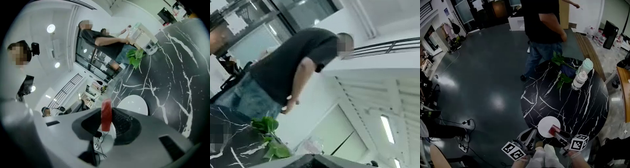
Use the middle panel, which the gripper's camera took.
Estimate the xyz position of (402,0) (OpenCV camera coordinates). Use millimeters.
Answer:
(2399, -2377, 2595)

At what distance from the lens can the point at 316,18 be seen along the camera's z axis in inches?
146.36

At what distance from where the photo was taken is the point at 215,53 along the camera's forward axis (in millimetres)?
2555

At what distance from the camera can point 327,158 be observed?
89mm

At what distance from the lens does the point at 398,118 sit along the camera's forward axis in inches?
95.91

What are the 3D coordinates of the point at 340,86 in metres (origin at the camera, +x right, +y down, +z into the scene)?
(0.813, 0.083, 3.799)

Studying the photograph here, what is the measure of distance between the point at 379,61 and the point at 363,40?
242.4 centimetres

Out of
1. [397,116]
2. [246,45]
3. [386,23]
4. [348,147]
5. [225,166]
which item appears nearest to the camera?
[225,166]

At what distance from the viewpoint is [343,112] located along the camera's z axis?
4095 millimetres

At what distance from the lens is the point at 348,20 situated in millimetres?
3797

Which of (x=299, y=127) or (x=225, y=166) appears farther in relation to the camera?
(x=299, y=127)

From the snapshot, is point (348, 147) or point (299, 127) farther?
point (348, 147)

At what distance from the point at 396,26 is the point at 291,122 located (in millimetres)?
4258

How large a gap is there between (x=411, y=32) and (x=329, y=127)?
12.535 ft

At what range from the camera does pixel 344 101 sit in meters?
3.935

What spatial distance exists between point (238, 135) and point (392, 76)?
2067 mm

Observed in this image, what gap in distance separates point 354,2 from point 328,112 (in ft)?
12.201

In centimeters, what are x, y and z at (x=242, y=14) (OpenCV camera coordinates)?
(-193.4, -193.9, 277.4)

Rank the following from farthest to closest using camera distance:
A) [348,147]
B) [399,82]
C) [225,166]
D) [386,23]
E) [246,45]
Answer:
1. [348,147]
2. [386,23]
3. [246,45]
4. [399,82]
5. [225,166]

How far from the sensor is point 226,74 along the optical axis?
81.33 inches

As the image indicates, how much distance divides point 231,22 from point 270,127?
3.445 m

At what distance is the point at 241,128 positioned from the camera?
15.71 inches

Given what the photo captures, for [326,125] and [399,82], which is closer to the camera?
[399,82]
